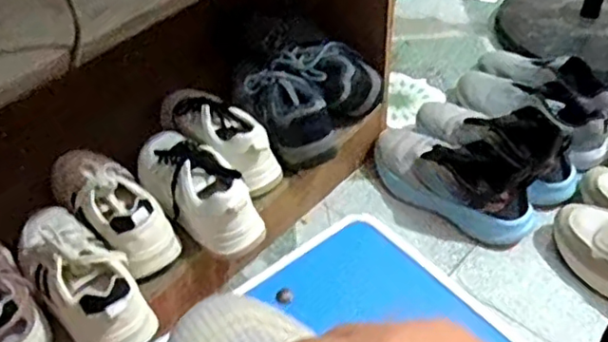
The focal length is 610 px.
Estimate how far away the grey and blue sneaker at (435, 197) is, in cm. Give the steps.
Edges: (375, 146), (532, 229)
True size parallel to the image plane ~ 28.3 cm
Size in pixels = sqrt((532 - 375)**2 + (229 - 146)**2) = 178 px
Distance from the camera = focal length * true size / size in pixels = 610 * 28.3 / 178 = 97.0 cm
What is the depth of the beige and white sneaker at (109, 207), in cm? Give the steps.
Edges: (61, 155), (171, 264)
True size parallel to the image plane ~ 20.6 cm
Size in pixels = sqrt((171 - 61)**2 + (264 - 155)**2) = 155 px
Distance from the camera = focal length * true size / size in pixels = 610 * 20.6 / 155 = 81.1 cm
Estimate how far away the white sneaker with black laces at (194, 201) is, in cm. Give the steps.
Edges: (147, 139), (260, 243)
True size parallel to the image plane ~ 21.1 cm
Size in pixels = sqrt((260 - 147)**2 + (243 - 139)**2) = 154 px
Distance from the camera = focal length * true size / size in pixels = 610 * 21.1 / 154 = 83.6 cm
